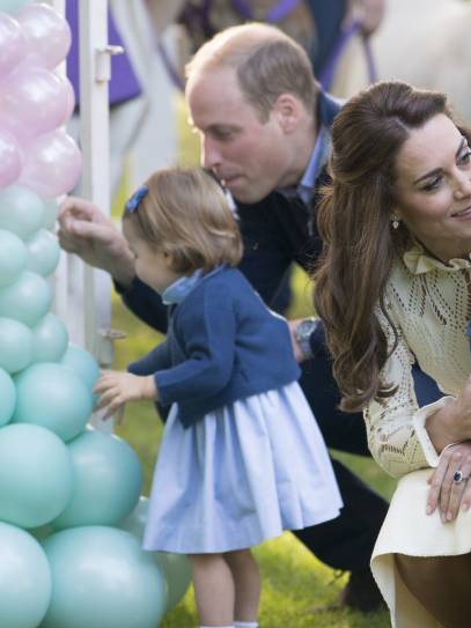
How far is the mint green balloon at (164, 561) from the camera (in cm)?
708.0
